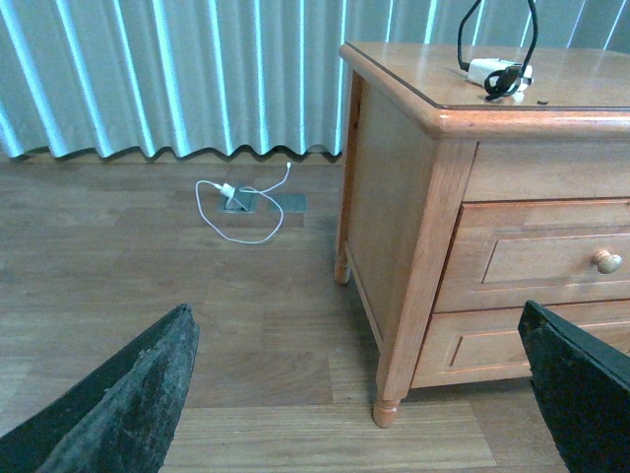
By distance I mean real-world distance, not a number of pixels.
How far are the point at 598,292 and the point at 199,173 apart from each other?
122.3 centimetres

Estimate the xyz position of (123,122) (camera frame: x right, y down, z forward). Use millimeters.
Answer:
(-678, -423, 1385)

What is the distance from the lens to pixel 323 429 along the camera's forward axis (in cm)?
62.9

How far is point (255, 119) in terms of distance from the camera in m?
1.42

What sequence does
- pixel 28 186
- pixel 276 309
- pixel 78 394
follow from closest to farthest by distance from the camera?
pixel 78 394 < pixel 276 309 < pixel 28 186

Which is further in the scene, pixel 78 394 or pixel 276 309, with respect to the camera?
pixel 276 309

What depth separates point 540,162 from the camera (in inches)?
14.54

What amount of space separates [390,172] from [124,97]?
46.90 inches

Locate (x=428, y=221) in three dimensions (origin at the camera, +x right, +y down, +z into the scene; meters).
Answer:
(0.114, -0.021, 0.391)

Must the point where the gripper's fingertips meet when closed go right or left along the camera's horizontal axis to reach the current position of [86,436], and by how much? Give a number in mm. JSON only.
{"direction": "left", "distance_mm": 45}

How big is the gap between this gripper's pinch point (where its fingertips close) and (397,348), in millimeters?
431

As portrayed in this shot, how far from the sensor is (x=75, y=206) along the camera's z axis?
1.18 m

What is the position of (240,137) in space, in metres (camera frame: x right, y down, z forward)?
(-0.275, -0.389, 1.462)

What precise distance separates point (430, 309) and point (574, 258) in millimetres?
174

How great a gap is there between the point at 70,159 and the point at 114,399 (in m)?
1.68

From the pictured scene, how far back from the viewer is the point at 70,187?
4.180ft

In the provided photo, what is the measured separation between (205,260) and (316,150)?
2.398 ft

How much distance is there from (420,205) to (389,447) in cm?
41.6

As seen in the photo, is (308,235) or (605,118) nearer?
(605,118)

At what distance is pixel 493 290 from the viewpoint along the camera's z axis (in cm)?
46.2

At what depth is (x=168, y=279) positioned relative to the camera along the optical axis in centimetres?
92.7

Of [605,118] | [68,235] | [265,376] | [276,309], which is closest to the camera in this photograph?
[605,118]

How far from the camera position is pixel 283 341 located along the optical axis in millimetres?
782

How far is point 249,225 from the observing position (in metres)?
1.13

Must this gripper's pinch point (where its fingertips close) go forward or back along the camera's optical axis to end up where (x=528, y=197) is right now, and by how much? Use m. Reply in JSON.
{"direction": "forward", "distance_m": 0.291}

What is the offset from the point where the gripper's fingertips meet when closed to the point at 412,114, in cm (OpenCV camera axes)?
(8.0, -13.6, 25.1)

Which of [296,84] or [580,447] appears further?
[296,84]
